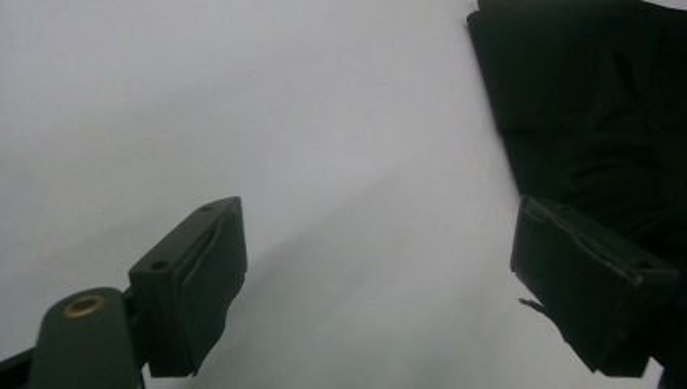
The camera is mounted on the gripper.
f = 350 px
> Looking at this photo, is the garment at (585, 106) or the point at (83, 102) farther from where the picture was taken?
The garment at (585, 106) is more distant.
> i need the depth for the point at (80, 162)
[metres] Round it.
0.13 metres.
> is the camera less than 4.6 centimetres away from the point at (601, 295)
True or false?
False
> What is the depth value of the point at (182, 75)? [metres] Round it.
0.16 metres from the camera.
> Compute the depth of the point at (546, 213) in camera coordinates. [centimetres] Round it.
Estimated at 8 centimetres.
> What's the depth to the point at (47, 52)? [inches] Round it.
6 inches from the camera.
